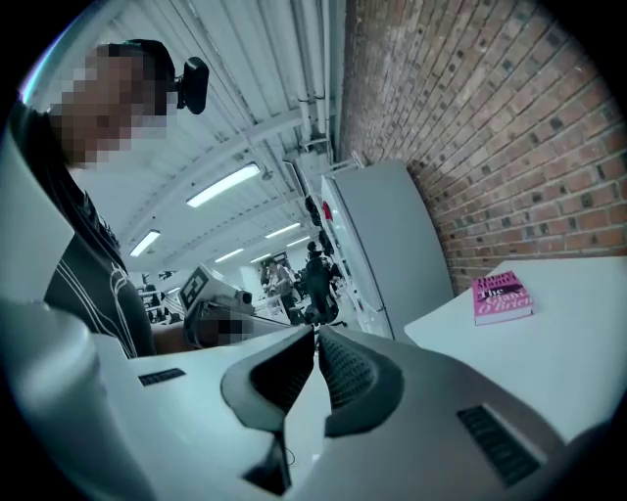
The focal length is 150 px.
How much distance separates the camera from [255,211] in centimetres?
355.9

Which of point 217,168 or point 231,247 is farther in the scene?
point 231,247

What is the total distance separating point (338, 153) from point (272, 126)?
115.7 centimetres

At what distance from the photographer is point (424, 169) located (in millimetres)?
776

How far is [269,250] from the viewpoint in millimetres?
4088

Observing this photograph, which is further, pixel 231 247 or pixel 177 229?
pixel 231 247

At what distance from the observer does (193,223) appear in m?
2.938

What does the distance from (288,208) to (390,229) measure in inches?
133.67

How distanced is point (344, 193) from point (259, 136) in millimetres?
1609

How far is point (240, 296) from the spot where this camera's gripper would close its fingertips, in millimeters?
163

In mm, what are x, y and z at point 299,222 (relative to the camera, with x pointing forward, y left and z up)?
(3918, 400, 757)

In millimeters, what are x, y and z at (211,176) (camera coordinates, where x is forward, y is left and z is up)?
(2011, 1715, 1236)

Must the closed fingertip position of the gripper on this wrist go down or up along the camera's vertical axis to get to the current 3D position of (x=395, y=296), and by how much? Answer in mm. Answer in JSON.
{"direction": "down", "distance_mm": 227}

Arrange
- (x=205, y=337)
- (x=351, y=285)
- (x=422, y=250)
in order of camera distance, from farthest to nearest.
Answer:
(x=351, y=285) > (x=422, y=250) > (x=205, y=337)

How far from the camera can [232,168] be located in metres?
2.089

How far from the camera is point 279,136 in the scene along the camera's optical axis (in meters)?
1.874

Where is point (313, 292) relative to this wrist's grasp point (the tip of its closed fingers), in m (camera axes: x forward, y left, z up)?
(1.870, -0.005, -0.518)

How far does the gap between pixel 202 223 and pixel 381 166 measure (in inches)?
155.54

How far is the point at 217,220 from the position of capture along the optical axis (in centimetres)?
335.9

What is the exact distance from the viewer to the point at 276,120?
1.527 meters

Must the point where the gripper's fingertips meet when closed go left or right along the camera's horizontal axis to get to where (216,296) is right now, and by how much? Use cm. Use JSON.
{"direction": "left", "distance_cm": 12.6}

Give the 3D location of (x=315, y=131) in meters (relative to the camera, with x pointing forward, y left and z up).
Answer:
(1.661, -0.025, 1.600)

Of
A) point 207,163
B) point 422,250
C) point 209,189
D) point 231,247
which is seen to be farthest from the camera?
point 231,247

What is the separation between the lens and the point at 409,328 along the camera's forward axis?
0.425 meters

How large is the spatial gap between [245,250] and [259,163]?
8.925 feet

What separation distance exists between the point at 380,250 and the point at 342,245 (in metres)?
0.406

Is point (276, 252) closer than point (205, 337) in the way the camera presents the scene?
No
